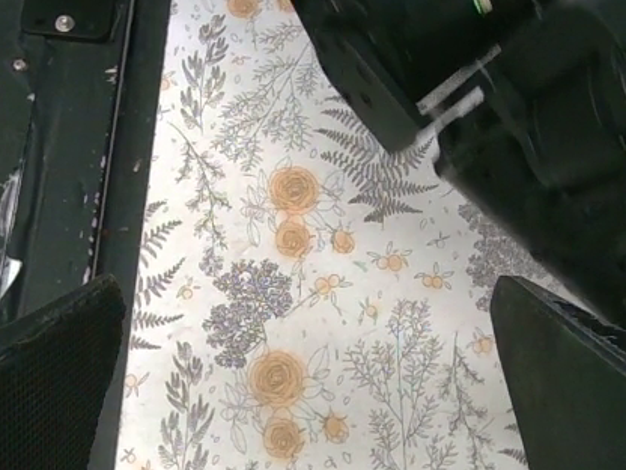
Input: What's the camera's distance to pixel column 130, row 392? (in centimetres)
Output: 46.7cm.
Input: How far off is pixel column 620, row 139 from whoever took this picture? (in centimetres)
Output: 18.2cm.
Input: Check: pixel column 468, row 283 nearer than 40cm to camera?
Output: No.
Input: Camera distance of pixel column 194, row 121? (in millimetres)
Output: 528mm.
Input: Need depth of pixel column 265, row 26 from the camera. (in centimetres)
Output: 56.1cm.
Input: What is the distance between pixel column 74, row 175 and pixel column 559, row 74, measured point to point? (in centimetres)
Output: 40.2cm.
